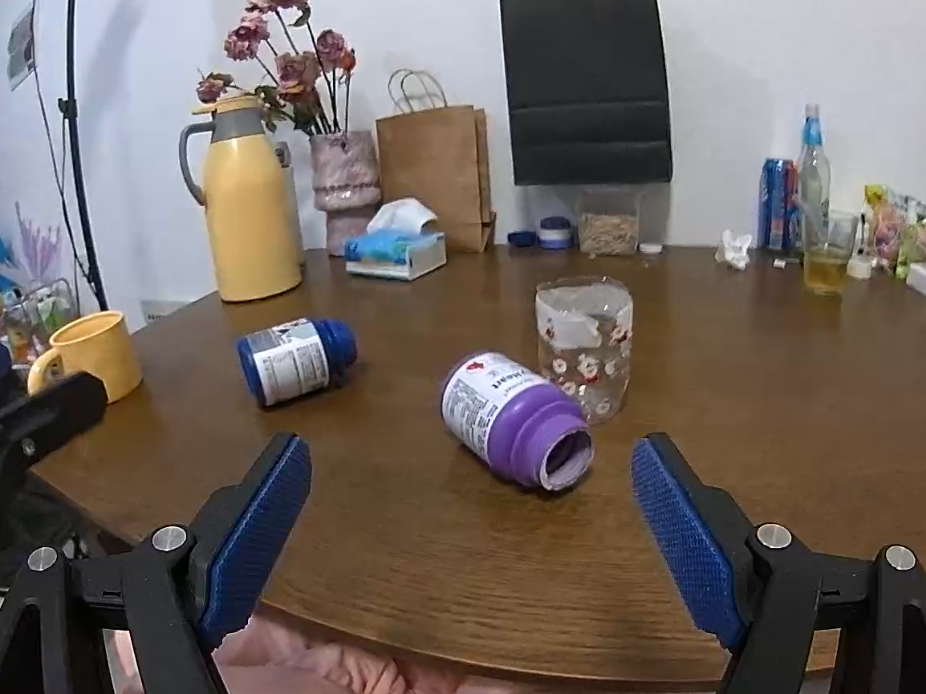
Question: If a person described the yellow mug as being to the left of the purple cup here, did they make an error?
Answer: no

Question: With the gripper at the image centre, which of its sides is less likely to bump the yellow mug, right or left?
Answer: right

Question: Were the purple cup and the blue-capped bottle @ (x=294, y=359) swapped, would the camera then see the blue-capped bottle @ (x=294, y=359) to the right or left of the purple cup?
Answer: right

